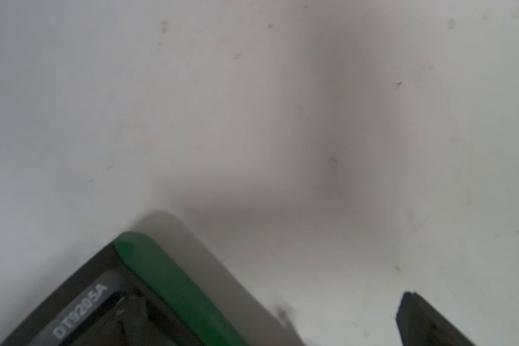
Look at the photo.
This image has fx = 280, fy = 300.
How far ahead of your fingertips is the green-edged multimeter at (174, 292), counting only the way the gripper faces? Give it in cm.

0.7 centimetres

By how much, and which way, is the green-edged multimeter at (174, 292) off to the side of the gripper?
Options: 3.7 centimetres to the right | 3.7 centimetres to the left

3.7 centimetres to the left

